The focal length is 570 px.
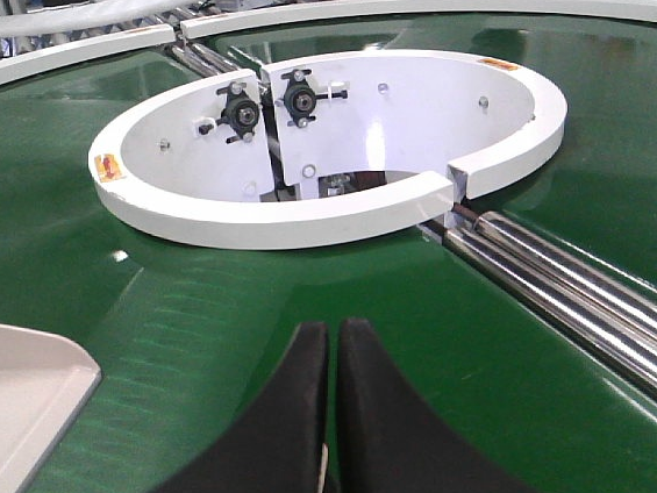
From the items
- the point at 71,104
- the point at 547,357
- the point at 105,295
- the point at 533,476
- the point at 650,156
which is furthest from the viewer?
the point at 71,104

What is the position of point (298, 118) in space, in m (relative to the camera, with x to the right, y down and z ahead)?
(-0.055, -0.237, 1.051)

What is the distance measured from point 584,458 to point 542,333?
111 mm

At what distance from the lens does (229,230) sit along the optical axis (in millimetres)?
562

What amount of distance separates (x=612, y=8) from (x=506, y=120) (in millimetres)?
610

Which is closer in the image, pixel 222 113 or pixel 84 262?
pixel 84 262

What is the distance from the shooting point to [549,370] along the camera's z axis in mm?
413

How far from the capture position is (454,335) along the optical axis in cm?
45.2

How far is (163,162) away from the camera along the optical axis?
2.877 feet

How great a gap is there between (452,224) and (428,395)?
0.239 m

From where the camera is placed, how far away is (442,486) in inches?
2.65

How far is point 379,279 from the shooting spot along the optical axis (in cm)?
51.9

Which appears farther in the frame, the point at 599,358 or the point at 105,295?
the point at 105,295

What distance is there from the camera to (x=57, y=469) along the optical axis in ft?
1.267

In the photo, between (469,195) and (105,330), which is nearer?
(105,330)

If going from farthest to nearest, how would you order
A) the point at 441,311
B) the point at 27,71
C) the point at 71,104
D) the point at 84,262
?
the point at 27,71 > the point at 71,104 > the point at 84,262 > the point at 441,311

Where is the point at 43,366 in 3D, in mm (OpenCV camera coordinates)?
(-219, 92, 452)

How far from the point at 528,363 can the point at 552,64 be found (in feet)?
2.529

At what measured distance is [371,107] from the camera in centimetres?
105.9

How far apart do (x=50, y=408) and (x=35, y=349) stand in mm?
51

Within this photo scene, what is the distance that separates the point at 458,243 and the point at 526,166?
14.5 cm

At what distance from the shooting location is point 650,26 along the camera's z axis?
3.824 ft

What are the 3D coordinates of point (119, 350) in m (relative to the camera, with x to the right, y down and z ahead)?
(-0.169, 0.084, 0.475)
